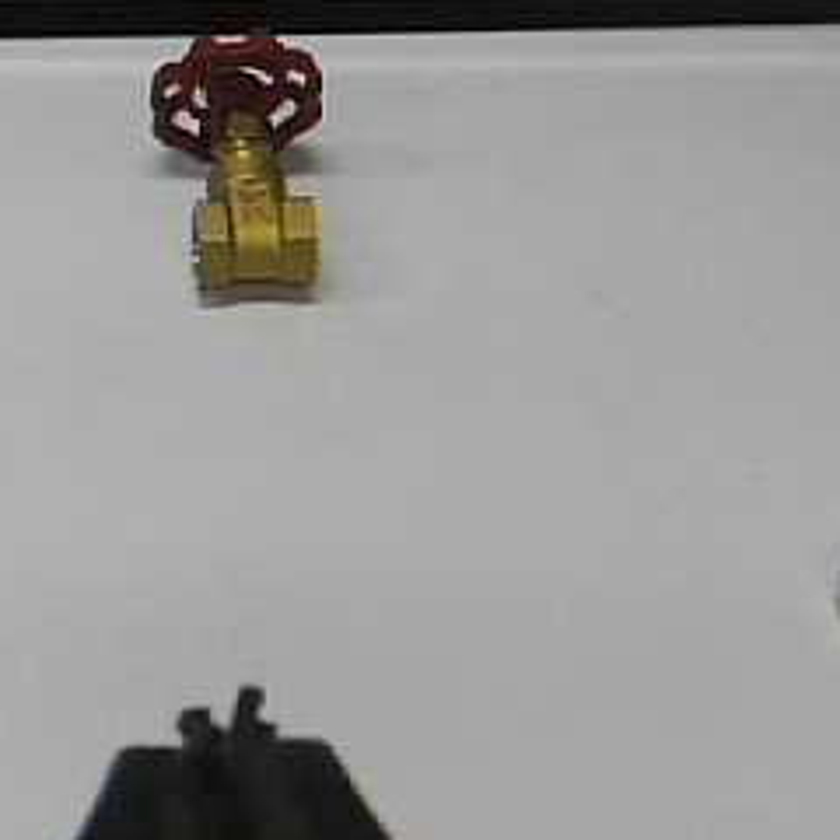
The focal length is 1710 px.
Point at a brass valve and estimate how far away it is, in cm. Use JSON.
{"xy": [236, 96], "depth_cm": 50.4}
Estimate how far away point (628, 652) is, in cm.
40.6
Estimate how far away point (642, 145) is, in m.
0.544
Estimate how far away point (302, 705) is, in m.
0.394
